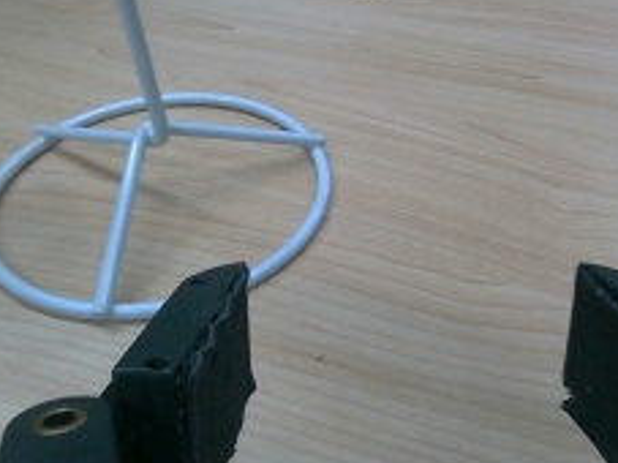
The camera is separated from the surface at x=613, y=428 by 82 millimeters.
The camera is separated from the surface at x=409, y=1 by 378 millimeters.
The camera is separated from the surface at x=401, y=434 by 159 millimeters.
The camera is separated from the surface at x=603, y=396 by 85 millimeters.
